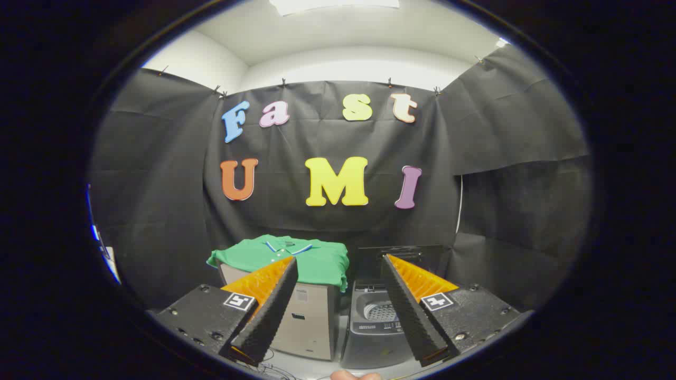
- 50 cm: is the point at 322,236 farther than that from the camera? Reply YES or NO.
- YES
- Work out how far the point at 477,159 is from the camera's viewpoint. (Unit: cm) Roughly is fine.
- 65 cm
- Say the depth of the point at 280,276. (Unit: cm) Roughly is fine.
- 10 cm
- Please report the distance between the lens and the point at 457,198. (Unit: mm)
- 864 mm
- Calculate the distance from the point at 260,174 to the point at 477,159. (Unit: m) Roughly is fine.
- 1.22 m
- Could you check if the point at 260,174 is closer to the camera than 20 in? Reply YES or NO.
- NO
